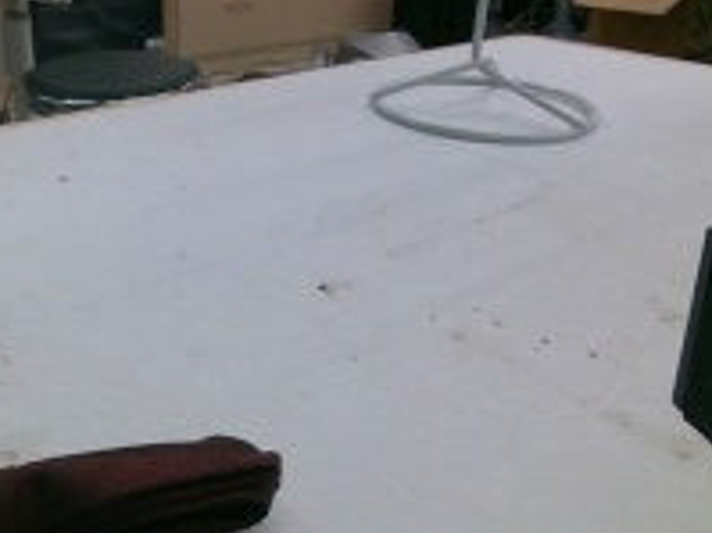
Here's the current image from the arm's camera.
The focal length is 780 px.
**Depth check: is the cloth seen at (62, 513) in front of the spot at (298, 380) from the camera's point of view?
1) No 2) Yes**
2

